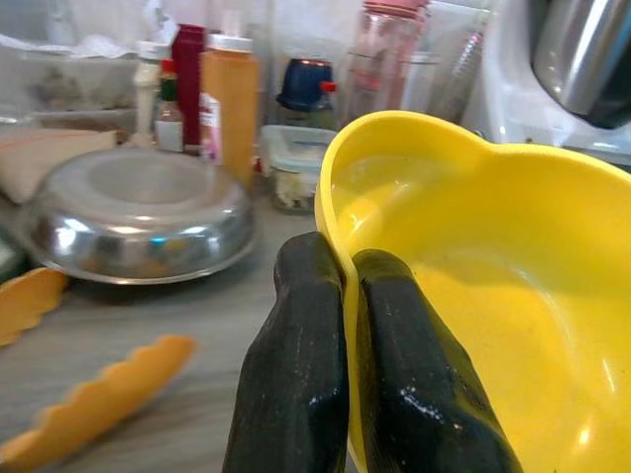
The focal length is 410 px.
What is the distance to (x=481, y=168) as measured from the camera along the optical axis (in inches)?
5.21

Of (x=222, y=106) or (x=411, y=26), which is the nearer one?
(x=222, y=106)

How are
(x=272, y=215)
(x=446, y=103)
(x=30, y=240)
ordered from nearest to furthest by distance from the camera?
(x=30, y=240), (x=272, y=215), (x=446, y=103)

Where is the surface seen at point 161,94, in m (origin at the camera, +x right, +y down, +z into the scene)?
(-0.175, -0.161, 0.451)

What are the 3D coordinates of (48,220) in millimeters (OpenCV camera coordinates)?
(-185, -11, 274)

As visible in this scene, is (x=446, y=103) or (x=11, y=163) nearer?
(x=11, y=163)

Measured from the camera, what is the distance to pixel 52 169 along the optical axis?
1.031 ft

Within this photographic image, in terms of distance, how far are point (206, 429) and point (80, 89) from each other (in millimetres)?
501

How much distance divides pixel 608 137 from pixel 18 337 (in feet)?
2.12

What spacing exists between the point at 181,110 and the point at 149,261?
0.30 m

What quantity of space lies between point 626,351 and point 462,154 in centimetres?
8.7

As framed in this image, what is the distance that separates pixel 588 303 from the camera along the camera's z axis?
14.1 centimetres

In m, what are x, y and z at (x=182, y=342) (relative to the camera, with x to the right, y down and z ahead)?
(-0.072, 0.058, 0.216)

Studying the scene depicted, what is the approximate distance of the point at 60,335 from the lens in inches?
9.57

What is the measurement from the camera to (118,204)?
0.29 meters

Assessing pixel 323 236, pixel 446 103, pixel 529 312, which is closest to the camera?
pixel 323 236

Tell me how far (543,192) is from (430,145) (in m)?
0.04

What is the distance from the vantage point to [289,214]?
437mm

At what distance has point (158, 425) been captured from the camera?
0.663 feet

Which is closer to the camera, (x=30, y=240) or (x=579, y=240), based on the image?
(x=579, y=240)

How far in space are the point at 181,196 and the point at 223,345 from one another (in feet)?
0.41

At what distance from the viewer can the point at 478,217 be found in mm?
147

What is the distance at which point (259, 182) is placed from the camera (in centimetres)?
46.6
